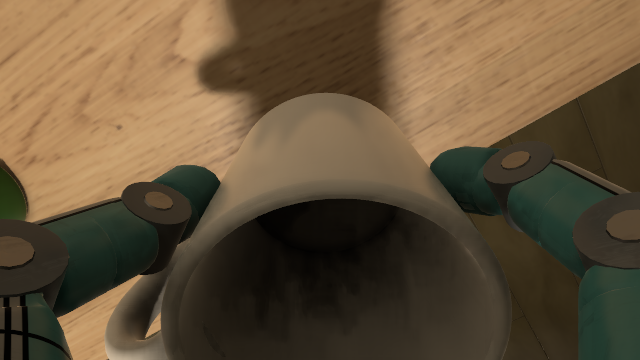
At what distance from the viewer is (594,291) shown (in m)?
0.06

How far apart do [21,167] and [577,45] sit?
39.8 cm

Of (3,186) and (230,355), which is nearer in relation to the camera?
(230,355)

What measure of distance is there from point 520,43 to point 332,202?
19.0 cm

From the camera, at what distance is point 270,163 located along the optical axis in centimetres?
9.8

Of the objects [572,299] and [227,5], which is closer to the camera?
[227,5]

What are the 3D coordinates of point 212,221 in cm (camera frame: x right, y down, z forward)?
(-2.2, 0.8, 8.4)

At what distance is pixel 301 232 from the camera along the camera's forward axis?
18.6 cm

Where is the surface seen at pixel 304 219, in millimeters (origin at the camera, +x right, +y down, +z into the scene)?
(-7, 17, 183)

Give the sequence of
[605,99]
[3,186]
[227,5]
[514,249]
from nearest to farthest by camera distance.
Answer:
[227,5], [3,186], [605,99], [514,249]

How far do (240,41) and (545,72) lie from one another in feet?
0.68

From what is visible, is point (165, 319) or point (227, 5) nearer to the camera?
point (165, 319)

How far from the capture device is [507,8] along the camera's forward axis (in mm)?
270

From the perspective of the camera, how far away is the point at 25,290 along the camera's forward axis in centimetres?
6.4

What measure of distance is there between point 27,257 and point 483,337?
0.319 feet

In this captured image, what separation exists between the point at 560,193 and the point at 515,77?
0.768 ft

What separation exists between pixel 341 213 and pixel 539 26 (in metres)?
0.20

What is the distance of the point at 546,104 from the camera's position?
0.969 ft

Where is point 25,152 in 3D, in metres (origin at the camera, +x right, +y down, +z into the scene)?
(-0.210, -0.020, 0.299)

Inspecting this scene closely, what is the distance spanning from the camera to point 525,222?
90mm

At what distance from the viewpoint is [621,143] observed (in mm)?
1226

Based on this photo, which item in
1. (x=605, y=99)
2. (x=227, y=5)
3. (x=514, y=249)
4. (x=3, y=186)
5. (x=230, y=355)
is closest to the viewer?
(x=230, y=355)

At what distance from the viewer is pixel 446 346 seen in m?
0.12
